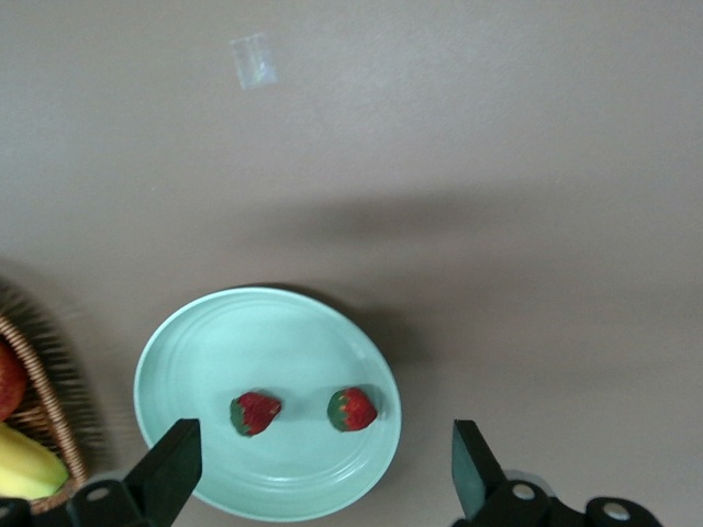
- How far back from the lens is the wicker basket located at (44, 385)? Tell me briefly.
- The camera is separated from the wicker basket by 306mm.
- how much do we shift the wrist sideways to center the fingers on the mint-green plate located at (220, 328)
Answer in a sentence.
- The left-right offset of the mint-green plate with respect to the end effector is 90mm left.
- how much further forward from the gripper tips to the mint-green plate
Answer in a sentence.
- The axial distance from the jaws to the mint-green plate is 153mm.
- Give the horizontal offset in the image from the fingertips to the wicker basket. Answer in a sentence.
- Lining my fingers up with the wicker basket takes a sideways move of 215mm left.
